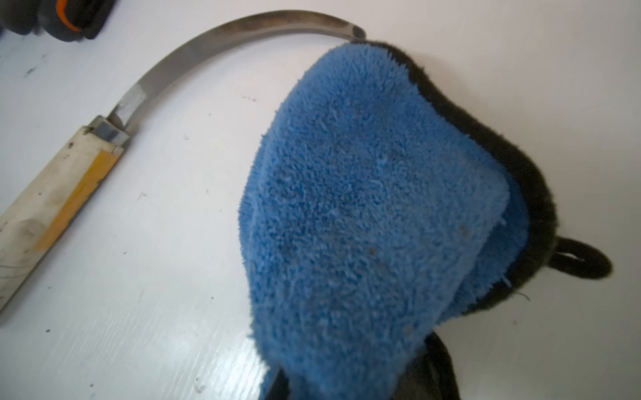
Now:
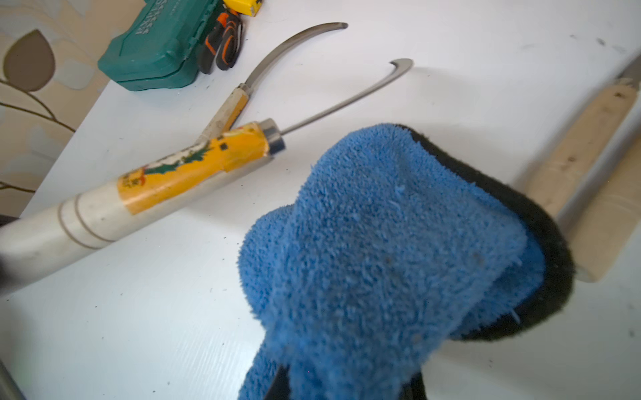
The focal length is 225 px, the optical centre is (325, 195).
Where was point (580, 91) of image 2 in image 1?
out of view
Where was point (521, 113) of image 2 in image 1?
out of view
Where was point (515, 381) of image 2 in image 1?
out of view
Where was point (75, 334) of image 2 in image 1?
out of view
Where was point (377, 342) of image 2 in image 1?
on the gripper
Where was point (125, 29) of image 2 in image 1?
out of view
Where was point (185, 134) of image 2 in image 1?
out of view
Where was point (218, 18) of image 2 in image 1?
out of view
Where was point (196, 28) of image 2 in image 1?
out of view
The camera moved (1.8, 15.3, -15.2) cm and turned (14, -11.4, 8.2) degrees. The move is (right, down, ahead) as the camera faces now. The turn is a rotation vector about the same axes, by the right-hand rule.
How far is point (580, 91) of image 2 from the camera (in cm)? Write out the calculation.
Match in image 1: out of view, so can't triangulate
Depth ≈ 18.8 cm
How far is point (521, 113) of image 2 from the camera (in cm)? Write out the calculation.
Match in image 1: out of view, so can't triangulate
Depth ≈ 19.7 cm
